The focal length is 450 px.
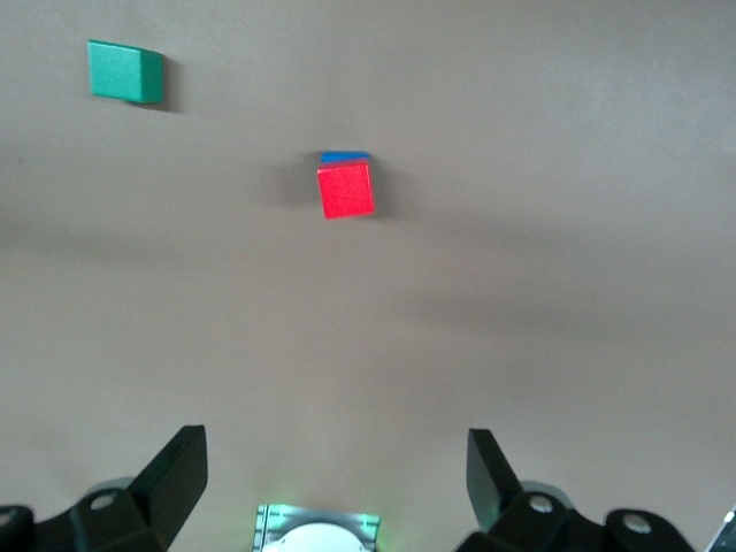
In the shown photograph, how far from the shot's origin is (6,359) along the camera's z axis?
0.583 metres

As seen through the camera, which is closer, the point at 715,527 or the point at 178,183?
the point at 178,183

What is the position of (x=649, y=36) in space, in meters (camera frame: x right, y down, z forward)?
(0.300, -0.261, 0.476)

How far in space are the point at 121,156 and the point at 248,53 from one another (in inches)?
7.32

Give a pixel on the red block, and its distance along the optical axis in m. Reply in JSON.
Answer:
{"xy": [346, 189], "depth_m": 0.432}

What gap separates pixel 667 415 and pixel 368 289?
49.4 centimetres

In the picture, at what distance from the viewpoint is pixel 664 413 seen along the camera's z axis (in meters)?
0.656

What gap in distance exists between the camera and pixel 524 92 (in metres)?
0.491

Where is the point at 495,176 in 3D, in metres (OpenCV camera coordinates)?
(0.146, -0.119, 0.523)

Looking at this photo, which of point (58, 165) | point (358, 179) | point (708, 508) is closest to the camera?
point (358, 179)

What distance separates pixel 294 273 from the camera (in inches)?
21.90

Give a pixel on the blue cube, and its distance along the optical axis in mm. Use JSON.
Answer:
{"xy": [344, 155], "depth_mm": 468}

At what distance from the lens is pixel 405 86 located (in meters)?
0.484

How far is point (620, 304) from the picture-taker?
58.9cm

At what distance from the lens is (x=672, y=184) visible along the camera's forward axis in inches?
21.03

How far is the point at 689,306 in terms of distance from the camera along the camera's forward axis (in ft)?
1.949

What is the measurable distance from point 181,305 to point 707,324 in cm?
70.6

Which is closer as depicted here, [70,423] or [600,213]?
[600,213]

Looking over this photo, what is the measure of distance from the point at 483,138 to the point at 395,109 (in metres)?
0.106
